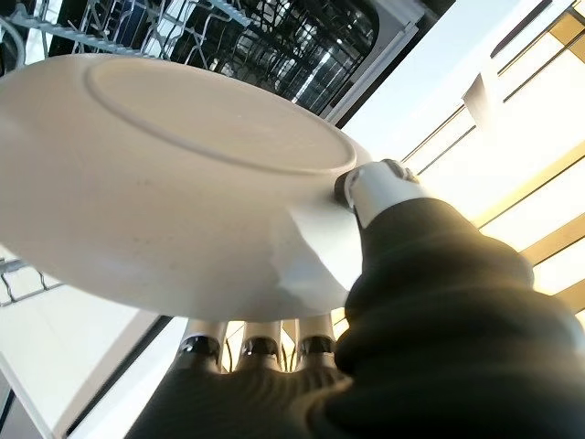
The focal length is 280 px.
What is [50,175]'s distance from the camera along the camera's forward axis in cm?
7.5

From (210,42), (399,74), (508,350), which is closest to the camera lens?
(508,350)

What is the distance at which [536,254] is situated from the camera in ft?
2.298

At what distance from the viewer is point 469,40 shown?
0.210m

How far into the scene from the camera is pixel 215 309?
0.087 metres

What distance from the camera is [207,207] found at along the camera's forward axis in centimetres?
8.2

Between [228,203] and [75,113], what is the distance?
0.052m

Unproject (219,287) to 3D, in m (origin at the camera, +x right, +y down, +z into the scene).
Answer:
(-0.022, 0.019, 0.086)

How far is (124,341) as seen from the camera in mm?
480

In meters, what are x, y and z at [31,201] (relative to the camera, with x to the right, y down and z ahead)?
(-0.069, -0.006, 0.074)

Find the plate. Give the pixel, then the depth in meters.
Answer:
(165, 175), 0.081 meters

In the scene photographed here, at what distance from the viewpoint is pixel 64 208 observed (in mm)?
74

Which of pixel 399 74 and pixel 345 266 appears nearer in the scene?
pixel 345 266

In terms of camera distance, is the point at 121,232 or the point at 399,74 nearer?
the point at 121,232

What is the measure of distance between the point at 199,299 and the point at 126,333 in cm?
49.0

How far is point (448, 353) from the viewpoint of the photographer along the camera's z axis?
0.041 metres

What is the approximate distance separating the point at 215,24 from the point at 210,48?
28mm

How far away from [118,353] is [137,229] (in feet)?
1.788
